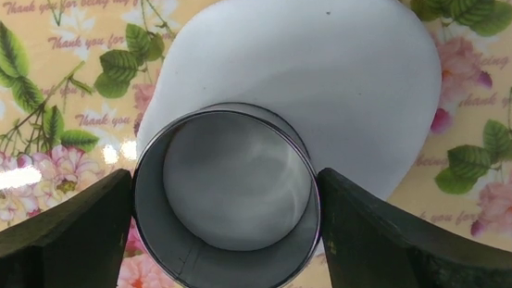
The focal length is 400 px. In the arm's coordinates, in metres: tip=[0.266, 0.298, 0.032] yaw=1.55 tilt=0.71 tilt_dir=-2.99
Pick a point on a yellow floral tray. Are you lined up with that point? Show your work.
Yellow floral tray: pixel (24, 25)
Spot straight below the gripper: (228, 168)
Gap right in the picture ~ -0.093 m
Gap up in the picture ~ 0.058 m
Picture right, in the arm's axes = (cos(yaw), sin(yaw)) = (cos(1.55), sin(1.55)) = (0.021, 1.000)
Picture up, in the arm's axes = (-sin(yaw), cos(yaw)) = (-1.000, 0.021)
Move = gap right * picture right + gap up * picture up = -0.093 * (0.021, 1.000) + 0.058 * (-1.000, 0.021) = (-0.060, -0.092) m
New position = tip + move = (0.266, 0.298) + (-0.060, -0.092) = (0.206, 0.206) m
Distance to move = sqrt((-0.060)**2 + (-0.092)**2) = 0.110 m
Lined up (within 0.02 m)? 0.110 >= 0.02, so no
